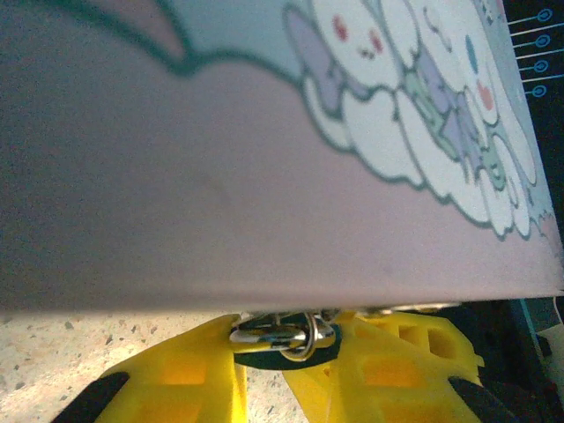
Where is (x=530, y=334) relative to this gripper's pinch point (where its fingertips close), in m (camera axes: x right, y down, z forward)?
(0.095, 0.013, 0.038)

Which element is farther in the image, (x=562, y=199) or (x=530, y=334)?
(x=562, y=199)

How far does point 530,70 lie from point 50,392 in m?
0.685

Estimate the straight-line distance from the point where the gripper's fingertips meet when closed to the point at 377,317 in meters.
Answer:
0.049

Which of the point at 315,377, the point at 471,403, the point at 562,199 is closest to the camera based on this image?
the point at 471,403

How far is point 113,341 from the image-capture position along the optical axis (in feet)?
0.394

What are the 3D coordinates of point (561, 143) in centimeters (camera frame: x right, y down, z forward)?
(42.7, -10.4, 51.8)

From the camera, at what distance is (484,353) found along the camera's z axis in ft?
0.428

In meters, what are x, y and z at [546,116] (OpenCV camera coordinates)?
(0.410, -0.146, 0.525)

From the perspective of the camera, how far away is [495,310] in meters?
0.138

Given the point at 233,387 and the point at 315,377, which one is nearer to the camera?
the point at 233,387

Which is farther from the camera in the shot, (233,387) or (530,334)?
(530,334)

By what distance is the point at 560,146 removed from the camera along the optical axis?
0.520 metres

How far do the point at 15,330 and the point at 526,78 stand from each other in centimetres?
68.0

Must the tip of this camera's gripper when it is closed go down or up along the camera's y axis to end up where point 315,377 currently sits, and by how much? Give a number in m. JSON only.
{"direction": "down", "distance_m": 0.021}

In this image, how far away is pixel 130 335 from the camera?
125mm

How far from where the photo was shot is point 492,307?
0.139 metres

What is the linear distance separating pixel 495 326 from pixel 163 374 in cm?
13.0

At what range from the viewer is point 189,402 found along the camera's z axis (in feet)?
0.183

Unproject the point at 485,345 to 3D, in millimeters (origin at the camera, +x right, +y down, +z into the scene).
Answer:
(79, 53, 132)

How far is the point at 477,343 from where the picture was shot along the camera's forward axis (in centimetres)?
13.1

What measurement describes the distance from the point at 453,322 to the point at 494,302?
0.075 feet

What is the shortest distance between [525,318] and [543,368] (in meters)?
0.019

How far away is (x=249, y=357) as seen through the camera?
0.268 ft

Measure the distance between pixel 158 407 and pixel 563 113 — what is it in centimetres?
66.2

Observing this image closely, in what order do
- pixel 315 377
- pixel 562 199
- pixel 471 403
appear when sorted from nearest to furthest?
pixel 471 403 < pixel 315 377 < pixel 562 199

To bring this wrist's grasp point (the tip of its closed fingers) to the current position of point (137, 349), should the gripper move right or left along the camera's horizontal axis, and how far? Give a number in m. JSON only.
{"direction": "left", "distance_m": 0.055}
